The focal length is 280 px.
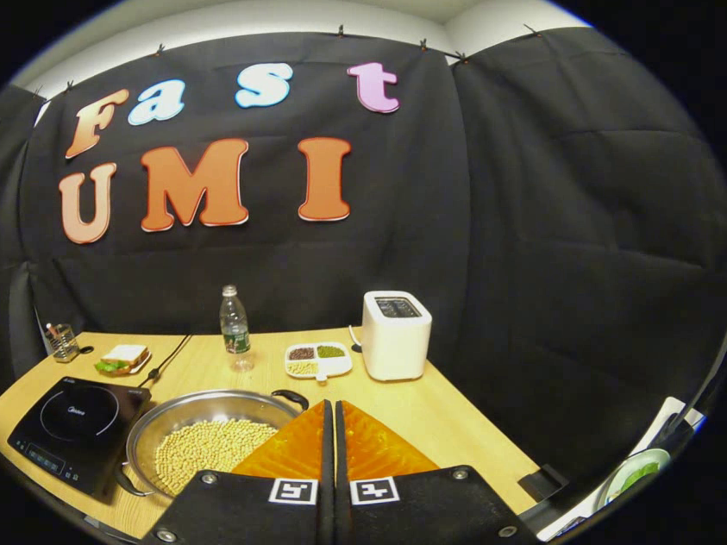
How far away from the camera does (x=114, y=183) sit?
566 mm

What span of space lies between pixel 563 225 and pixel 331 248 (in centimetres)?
70.6

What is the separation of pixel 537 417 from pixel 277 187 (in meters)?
1.127

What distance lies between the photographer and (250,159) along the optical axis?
719 mm

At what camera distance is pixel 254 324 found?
0.831 meters

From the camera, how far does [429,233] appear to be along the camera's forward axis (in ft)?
3.021

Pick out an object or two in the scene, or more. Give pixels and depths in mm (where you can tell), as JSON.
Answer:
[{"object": "sandwich plate", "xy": [124, 360], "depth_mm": 437}, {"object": "wooden bench", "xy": [459, 431], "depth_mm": 370}, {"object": "white toaster", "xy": [396, 335], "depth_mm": 500}, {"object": "black induction cooktop", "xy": [74, 422]}, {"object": "wide steel pot", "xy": [208, 435], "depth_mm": 308}, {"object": "small glass jar", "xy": [63, 343]}]

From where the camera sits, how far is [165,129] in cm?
59.3

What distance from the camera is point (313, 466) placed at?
0.076 m

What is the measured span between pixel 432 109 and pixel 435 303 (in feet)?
2.728

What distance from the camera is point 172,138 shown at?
0.609m

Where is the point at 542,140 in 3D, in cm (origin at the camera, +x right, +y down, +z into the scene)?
(55.7, -45.1, 61.4)

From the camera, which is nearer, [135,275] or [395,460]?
[395,460]

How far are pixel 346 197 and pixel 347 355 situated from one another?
0.540m

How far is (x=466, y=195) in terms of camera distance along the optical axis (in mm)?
930

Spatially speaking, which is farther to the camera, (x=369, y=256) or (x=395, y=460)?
(x=369, y=256)

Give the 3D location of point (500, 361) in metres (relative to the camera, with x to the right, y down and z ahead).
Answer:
(0.465, 0.326, 0.795)
